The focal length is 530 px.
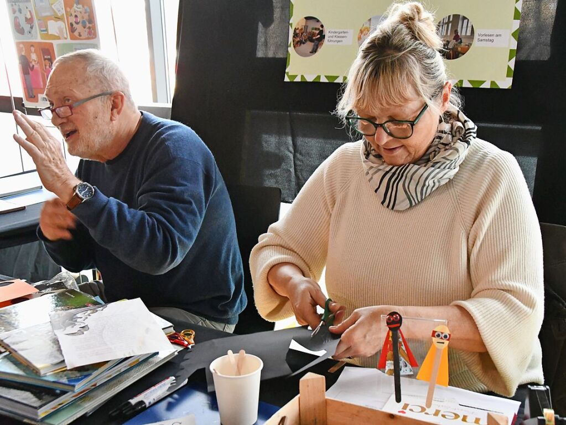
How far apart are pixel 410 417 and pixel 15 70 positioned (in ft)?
10.6

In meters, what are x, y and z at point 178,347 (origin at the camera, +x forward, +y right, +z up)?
(1.11, -0.22, -0.28)

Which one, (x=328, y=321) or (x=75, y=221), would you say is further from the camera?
(x=75, y=221)

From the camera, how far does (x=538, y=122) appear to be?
1671 mm

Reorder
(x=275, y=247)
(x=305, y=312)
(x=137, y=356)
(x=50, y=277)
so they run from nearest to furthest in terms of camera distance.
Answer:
1. (x=137, y=356)
2. (x=305, y=312)
3. (x=275, y=247)
4. (x=50, y=277)

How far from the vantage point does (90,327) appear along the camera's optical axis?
1054 mm

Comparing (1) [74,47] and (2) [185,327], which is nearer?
(2) [185,327]

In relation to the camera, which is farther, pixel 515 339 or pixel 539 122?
pixel 539 122

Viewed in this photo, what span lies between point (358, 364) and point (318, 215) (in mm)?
410

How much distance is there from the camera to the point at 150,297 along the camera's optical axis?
1.61 meters

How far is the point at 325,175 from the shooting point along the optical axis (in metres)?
1.44

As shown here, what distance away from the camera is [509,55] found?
66.4 inches

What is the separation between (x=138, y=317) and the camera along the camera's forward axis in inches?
43.5

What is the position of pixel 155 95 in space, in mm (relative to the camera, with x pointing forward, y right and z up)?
(2814, -683, 627)

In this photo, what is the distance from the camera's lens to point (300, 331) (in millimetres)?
1108

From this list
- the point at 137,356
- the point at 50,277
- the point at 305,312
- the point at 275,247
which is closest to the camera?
the point at 137,356

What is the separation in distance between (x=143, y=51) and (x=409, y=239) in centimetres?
206

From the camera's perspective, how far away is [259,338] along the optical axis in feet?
3.63

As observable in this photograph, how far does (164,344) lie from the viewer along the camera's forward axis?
1011 millimetres

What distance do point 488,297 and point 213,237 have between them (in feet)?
2.78

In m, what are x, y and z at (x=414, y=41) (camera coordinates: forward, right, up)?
(1.19, 0.30, 0.39)

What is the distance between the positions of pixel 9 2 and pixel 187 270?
244 cm

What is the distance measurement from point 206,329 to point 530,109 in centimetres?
123
